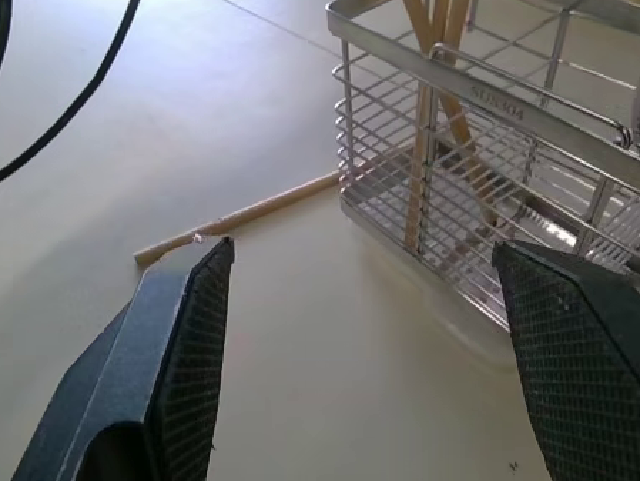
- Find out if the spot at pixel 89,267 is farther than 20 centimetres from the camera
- yes
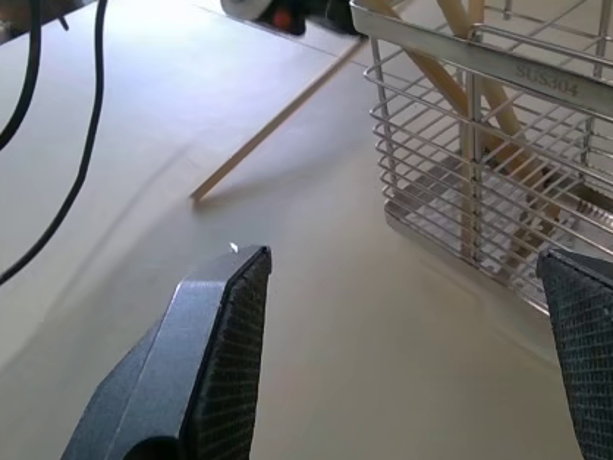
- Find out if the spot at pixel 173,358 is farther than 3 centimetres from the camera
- yes
